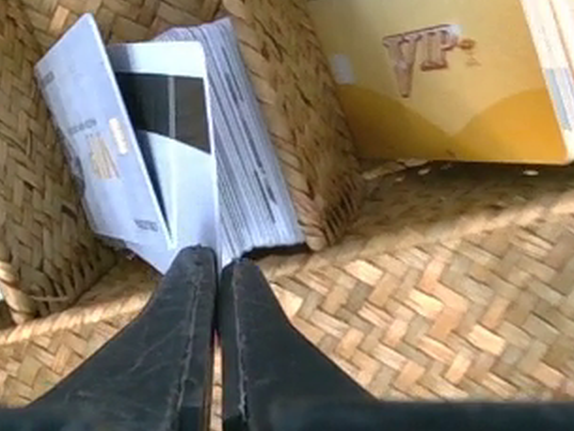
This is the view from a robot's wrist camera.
Question: Judging from the image, how far is the point at <111, 155> from the point at <375, 204> in mm? Use a full sentence.
Answer: The estimated distance from the point at <375, 204> to the point at <111, 155> is 71 mm.

Question: How big is the depth gap between the point at <40, 192> and the point at <345, 383> in mm? Use a full sentence.
Answer: Measured from the camera, the point at <40, 192> sits behind the point at <345, 383> by 143 mm.

Question: Less than 500 mm between the lens and the point at <375, 204>?
Answer: Yes

